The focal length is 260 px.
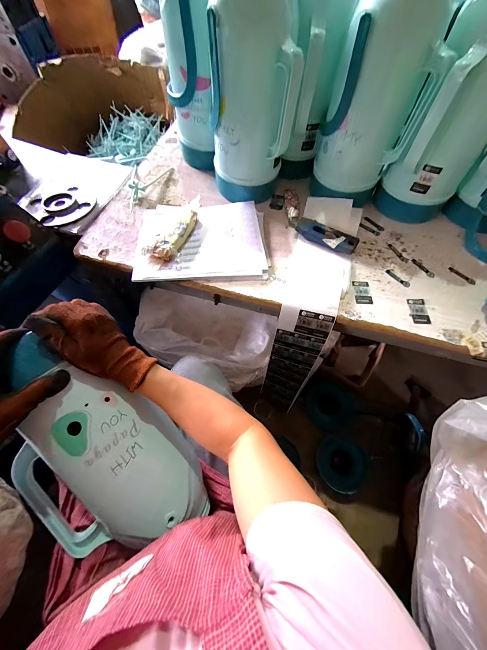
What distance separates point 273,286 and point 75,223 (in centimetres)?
47.2

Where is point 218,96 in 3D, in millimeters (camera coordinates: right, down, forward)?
(-46, -411, 468)

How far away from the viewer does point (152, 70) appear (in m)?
0.985

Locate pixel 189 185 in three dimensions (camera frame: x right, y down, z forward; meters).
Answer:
(-0.139, -0.356, 0.663)

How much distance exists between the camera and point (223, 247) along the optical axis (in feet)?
1.775

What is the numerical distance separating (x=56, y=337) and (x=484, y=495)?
2.008 ft

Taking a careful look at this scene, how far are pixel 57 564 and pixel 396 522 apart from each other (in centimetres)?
84.9

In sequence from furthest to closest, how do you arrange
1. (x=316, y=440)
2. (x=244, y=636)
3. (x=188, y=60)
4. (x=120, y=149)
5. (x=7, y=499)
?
(x=120, y=149) > (x=316, y=440) > (x=188, y=60) > (x=7, y=499) > (x=244, y=636)

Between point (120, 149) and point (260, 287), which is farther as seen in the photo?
point (120, 149)

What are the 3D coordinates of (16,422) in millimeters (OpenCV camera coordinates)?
(-245, 105, 280)

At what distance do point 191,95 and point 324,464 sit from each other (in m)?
1.045

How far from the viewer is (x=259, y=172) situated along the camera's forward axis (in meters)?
0.590

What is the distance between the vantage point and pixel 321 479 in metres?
0.815

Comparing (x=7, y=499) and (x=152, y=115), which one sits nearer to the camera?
(x=7, y=499)

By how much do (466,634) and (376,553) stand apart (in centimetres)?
47.5

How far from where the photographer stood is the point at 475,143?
478 mm

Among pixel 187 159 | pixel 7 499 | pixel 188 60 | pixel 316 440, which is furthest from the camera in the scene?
pixel 316 440

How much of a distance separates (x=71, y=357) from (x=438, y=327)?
0.584 m

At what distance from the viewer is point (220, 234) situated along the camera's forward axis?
55.3 centimetres

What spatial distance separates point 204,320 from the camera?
0.869 m

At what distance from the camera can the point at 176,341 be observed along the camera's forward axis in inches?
24.83

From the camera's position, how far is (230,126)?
0.502 metres
